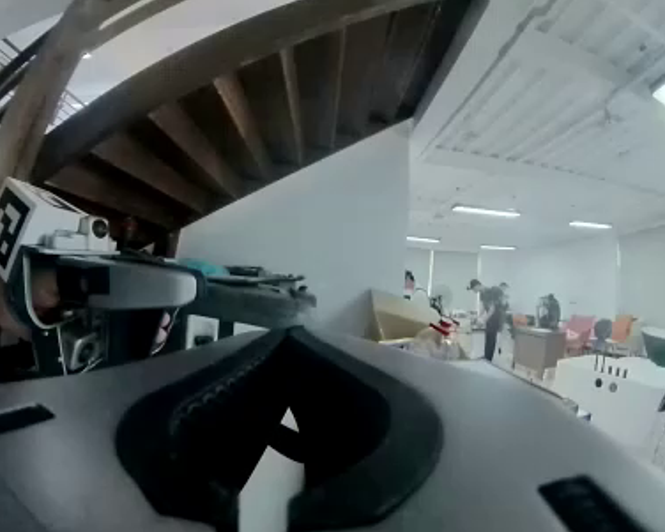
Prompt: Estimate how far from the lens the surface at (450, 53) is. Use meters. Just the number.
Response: 1.22

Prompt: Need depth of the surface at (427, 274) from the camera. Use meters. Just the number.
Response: 6.41

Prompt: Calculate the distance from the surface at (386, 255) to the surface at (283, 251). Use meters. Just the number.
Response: 0.79

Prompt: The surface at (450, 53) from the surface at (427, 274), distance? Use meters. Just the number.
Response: 5.60

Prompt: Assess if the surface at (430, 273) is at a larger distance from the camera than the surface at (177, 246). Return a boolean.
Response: true

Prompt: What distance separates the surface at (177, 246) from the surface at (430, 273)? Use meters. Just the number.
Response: 5.56

